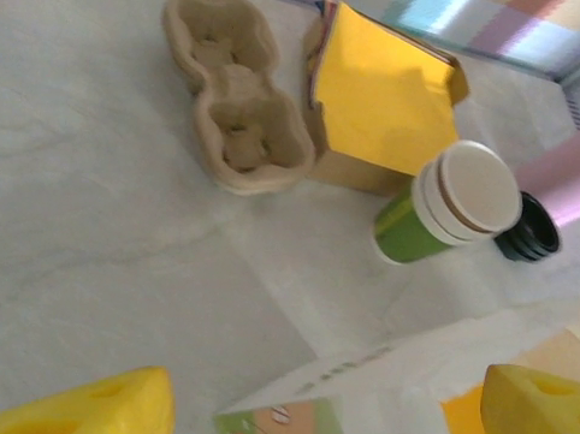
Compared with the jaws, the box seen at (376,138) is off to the right.
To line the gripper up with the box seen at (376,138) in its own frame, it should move 5.8 centimeters to the right and 8.1 centimeters down.
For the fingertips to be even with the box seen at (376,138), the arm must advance 43.2 centimeters.
